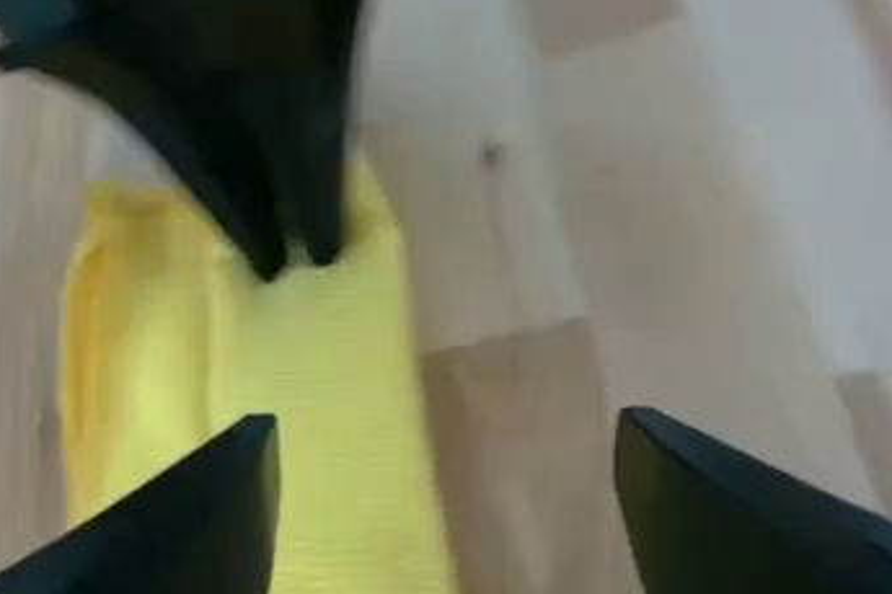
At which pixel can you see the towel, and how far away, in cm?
(308, 424), 19.0 centimeters
